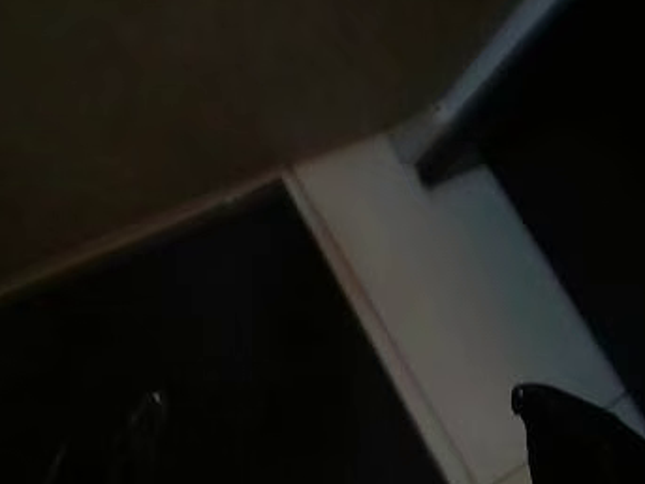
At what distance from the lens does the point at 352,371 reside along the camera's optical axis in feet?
2.67

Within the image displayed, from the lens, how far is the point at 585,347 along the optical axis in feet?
2.93

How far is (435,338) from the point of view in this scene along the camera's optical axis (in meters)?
0.86

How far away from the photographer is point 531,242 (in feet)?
3.03

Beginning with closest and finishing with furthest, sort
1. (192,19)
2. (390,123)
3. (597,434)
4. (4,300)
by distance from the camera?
1. (597,434)
2. (192,19)
3. (4,300)
4. (390,123)

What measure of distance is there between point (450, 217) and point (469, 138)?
100 millimetres

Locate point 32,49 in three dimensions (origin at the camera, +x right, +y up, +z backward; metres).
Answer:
(-0.168, 0.111, -0.438)

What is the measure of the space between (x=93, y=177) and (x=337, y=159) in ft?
1.12

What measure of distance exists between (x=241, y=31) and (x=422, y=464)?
48.5 centimetres

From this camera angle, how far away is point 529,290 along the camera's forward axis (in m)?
0.91

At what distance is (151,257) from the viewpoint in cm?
79.5

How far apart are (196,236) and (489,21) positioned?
1.219 feet

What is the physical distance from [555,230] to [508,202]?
79mm

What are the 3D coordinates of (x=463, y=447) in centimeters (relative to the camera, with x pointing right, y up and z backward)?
(15.4, -22.2, -81.5)

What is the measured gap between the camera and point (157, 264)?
0.80 m

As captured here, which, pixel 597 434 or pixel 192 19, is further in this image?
pixel 192 19

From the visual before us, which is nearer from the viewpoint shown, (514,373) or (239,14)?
(239,14)

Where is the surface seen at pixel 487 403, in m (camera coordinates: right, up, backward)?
(0.186, -0.181, -0.845)

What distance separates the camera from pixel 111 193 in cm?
69.6

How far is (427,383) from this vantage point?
0.83 metres

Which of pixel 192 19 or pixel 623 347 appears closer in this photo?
pixel 192 19

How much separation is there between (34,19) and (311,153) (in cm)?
48.0

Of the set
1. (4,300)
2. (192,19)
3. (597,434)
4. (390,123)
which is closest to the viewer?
(597,434)
